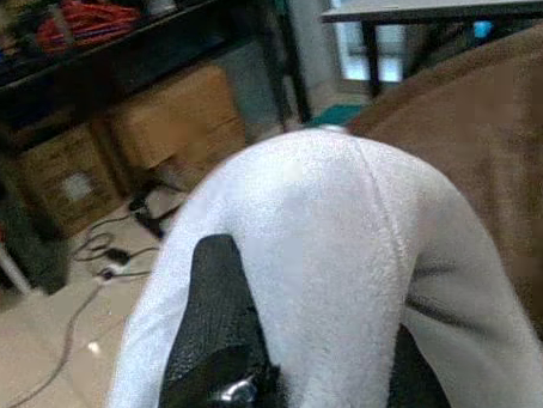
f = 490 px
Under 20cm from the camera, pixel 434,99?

no

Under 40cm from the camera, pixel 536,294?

no

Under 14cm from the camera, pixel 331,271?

yes

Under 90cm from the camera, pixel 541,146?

yes

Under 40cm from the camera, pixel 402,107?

no

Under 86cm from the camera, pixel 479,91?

yes

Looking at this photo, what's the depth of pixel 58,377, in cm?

As far as I can tell, pixel 58,377 is 129.6cm from the camera.

